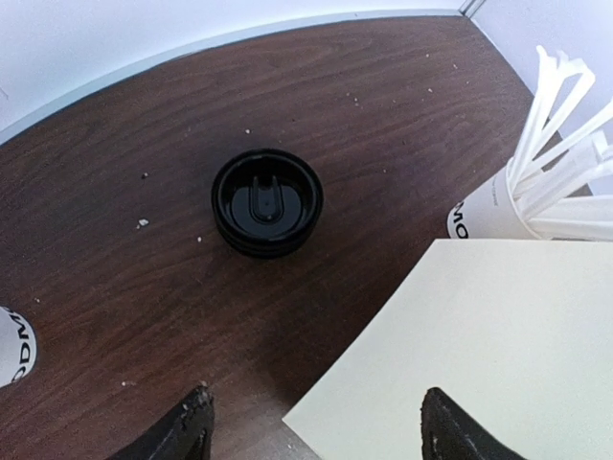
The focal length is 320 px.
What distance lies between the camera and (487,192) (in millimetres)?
286

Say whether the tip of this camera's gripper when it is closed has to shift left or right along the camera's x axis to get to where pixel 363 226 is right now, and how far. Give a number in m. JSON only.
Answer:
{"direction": "right", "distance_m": 0.048}

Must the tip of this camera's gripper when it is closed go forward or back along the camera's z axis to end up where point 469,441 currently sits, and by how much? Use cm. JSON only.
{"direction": "back", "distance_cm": 3.3}

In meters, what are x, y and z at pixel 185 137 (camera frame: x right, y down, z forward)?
(-0.129, -0.102, 0.293)

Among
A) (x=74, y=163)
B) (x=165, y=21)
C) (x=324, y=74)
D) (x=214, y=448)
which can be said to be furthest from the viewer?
(x=324, y=74)

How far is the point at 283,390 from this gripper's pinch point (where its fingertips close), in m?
0.184

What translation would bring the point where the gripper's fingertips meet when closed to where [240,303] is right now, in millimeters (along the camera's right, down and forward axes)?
(-65, 1, 175)

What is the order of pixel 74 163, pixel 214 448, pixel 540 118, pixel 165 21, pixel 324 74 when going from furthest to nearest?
pixel 324 74 → pixel 165 21 → pixel 74 163 → pixel 214 448 → pixel 540 118

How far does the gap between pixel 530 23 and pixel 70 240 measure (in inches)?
34.59

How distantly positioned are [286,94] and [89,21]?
0.237m

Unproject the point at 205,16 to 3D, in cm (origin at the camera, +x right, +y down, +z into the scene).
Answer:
(-13.2, -26.8, 31.0)

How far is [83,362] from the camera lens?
8.38 inches

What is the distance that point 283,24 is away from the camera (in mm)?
380

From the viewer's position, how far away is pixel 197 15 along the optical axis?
11.88 inches

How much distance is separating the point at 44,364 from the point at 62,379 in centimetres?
2.2

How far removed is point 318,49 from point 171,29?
0.625 ft

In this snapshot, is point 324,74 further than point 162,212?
Yes

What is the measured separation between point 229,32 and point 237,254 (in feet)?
0.966

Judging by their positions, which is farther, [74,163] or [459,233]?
[459,233]

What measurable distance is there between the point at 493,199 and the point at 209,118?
0.968 feet

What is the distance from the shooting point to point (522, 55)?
21.58 inches

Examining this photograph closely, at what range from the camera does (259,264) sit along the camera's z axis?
28.3cm

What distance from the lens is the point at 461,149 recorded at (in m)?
0.401

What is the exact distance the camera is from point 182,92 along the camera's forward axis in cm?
30.6

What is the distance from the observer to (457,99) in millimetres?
434

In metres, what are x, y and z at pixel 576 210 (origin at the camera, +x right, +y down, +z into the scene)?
(0.211, -0.024, 0.201)

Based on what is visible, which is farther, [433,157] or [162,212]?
[433,157]
